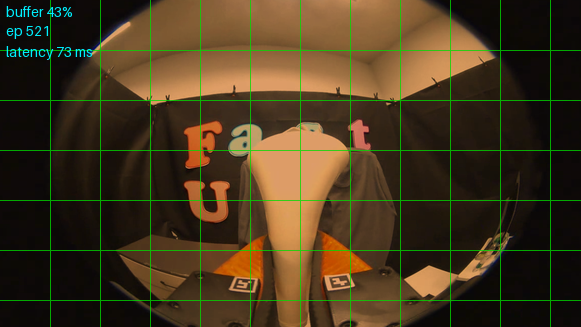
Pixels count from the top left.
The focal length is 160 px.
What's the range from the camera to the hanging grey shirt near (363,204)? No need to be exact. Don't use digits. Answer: forty-one centimetres
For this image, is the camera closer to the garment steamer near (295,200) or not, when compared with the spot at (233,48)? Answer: yes
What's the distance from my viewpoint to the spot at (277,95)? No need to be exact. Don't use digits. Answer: one hundred fourteen centimetres
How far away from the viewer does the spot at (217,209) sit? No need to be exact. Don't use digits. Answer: one hundred one centimetres
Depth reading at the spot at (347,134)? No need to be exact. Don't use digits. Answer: one hundred seventeen centimetres
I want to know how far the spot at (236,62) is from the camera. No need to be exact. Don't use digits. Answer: one hundred forty-eight centimetres
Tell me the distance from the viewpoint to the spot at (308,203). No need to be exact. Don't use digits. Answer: twelve centimetres
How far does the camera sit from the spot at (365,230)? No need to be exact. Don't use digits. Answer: thirty-nine centimetres
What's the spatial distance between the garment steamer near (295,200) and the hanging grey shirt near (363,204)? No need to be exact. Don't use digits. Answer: thirty-seven centimetres
